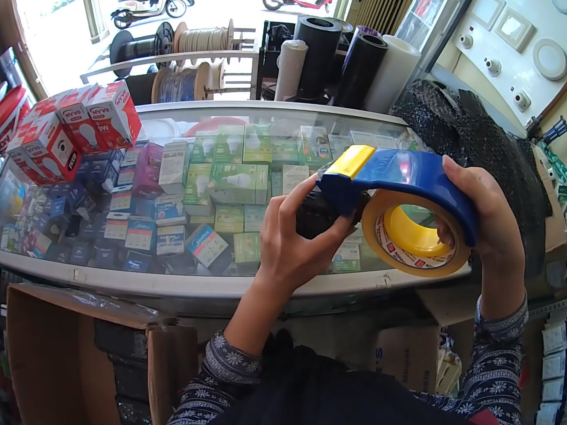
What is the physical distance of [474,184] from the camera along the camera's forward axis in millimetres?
139

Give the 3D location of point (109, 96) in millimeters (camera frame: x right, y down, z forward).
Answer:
(-292, -193, 298)

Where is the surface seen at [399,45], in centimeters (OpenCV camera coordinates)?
(62.1, -91.5, 99.1)

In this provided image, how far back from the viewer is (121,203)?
0.47 metres

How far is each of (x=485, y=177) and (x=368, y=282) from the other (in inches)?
9.05

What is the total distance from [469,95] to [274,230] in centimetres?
54.5

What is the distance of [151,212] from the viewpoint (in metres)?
0.53

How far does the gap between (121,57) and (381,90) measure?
1476 millimetres

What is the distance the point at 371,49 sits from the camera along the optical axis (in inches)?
37.08

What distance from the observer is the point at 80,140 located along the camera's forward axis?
0.34 m

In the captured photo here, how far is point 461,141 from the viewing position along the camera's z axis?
15.54 inches

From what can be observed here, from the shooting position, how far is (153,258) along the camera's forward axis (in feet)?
1.49

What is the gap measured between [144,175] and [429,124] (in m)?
0.66

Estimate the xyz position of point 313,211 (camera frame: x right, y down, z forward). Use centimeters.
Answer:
(2.8, -0.1, 22.8)

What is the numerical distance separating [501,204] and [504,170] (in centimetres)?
38.6

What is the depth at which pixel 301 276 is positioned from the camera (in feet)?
0.86

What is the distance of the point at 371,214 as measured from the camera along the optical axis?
202mm
